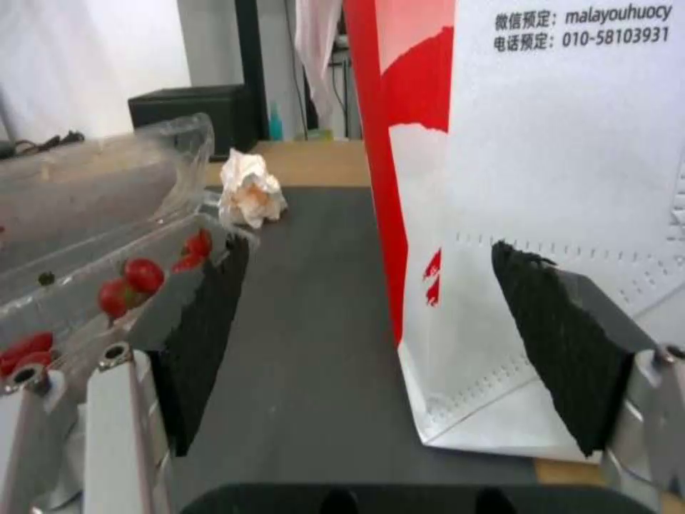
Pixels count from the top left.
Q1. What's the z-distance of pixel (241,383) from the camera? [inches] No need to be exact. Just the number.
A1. 10

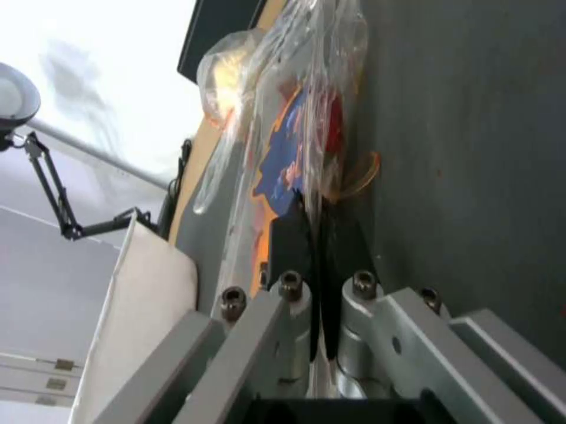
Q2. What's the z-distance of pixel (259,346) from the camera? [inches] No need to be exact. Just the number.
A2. 3

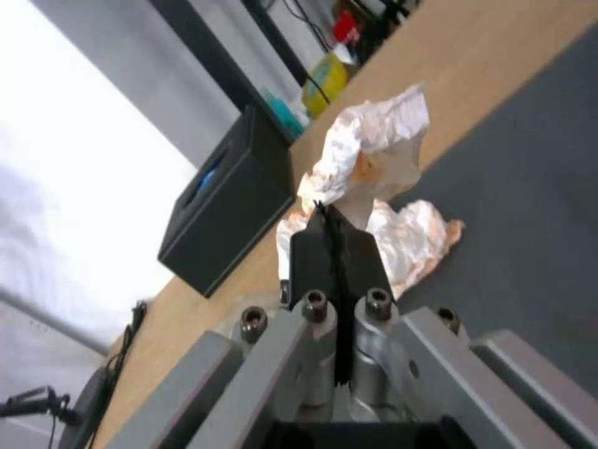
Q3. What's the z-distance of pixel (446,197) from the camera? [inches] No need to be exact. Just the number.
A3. 10

